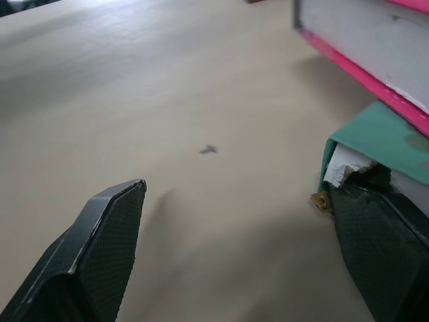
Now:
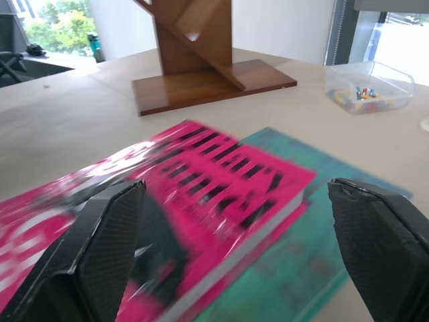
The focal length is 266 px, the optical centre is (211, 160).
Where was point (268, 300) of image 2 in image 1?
out of view
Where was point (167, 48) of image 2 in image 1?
out of view
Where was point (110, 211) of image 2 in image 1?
on the gripper
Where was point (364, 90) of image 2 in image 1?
out of view
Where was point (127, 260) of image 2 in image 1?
on the gripper
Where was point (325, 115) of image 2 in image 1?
out of view
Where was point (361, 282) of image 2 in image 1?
on the gripper
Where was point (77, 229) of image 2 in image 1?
on the gripper
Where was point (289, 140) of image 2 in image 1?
out of view
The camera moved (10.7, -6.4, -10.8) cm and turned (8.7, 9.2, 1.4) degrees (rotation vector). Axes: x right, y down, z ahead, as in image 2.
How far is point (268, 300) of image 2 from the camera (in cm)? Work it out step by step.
Match in image 1: out of view, so can't triangulate
Depth ≈ 15.6 cm
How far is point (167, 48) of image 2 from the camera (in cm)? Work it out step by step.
Match in image 1: out of view, so can't triangulate
Depth ≈ 52.6 cm
